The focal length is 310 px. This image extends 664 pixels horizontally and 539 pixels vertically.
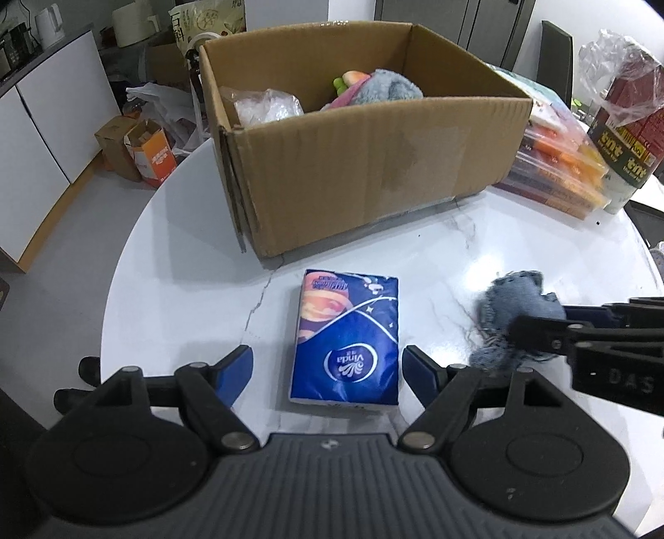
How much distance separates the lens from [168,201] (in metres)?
0.221

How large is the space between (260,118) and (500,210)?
0.682 feet

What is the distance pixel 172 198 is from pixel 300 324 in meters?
0.158

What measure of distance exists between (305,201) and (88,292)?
1215 mm

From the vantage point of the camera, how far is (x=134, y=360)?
15.8 cm

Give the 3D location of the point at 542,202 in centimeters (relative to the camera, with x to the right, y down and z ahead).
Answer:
(20.7, -7.3, 24.1)

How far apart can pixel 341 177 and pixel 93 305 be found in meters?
1.183

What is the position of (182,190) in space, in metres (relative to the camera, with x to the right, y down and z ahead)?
(-0.120, -0.072, 0.227)

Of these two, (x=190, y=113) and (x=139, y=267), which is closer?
(x=139, y=267)

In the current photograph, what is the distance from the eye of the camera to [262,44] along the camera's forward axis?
0.193m

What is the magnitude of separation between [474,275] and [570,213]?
0.534ft

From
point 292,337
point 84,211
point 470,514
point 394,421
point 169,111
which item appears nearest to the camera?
point 470,514

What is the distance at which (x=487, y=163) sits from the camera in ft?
0.606

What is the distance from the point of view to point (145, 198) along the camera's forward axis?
3.771 ft

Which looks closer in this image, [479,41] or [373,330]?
[373,330]

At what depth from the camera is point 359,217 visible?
0.585 ft

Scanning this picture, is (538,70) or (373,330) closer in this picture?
(373,330)

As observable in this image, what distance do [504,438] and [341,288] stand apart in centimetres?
11.9

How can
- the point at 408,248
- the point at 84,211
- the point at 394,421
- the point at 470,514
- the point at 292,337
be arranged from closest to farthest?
the point at 470,514
the point at 394,421
the point at 292,337
the point at 408,248
the point at 84,211

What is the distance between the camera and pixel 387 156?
0.147 m

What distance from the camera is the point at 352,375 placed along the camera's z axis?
14.0 cm

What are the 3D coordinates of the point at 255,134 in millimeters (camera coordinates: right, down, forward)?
(-29, -56, 111)

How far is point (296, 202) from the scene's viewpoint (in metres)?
0.149
